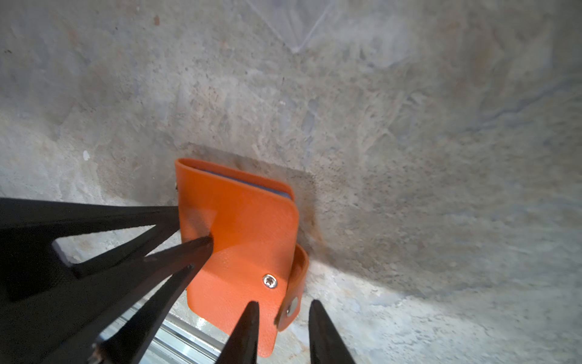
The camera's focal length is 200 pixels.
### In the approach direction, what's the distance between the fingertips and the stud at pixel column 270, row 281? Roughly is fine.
2 cm

